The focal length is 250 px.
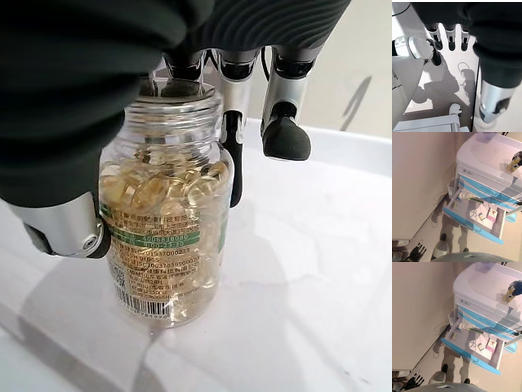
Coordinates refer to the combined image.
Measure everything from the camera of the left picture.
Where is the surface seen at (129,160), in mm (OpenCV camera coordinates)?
(-22, -12, 84)

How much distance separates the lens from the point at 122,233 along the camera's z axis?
8.8cm

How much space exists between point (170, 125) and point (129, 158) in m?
0.018

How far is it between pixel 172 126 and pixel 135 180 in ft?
0.069

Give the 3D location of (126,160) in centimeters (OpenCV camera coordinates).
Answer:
(-2.2, -1.2, 8.5)

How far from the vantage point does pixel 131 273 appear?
0.099m

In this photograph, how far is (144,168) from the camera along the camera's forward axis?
0.270ft

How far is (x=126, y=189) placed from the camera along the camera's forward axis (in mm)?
83

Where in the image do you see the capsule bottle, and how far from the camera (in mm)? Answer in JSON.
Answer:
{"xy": [165, 237], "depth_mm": 89}

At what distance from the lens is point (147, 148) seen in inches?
3.18

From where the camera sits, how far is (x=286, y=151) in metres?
0.095

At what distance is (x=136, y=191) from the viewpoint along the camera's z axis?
3.21 inches

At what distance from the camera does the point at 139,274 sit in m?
0.099
